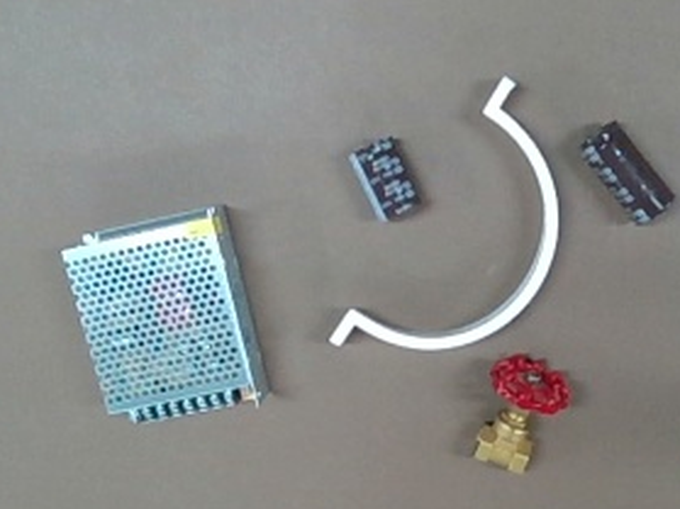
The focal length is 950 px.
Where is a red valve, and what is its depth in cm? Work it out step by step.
Position in the image: (525, 378)
Endpoints: (494, 372), (568, 397)
Apparent size = √((568 - 494)² + (397 - 372)²) = 78 px
Real size ≈ 5.0 cm
Distance = focal length · real size / apparent size = 950 · 5.0 / 78 = 60.9 cm
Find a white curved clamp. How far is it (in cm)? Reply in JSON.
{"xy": [454, 339], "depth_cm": 60.0}
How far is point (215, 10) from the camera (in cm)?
59.4
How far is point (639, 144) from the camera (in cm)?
59.5
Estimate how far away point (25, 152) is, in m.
0.617
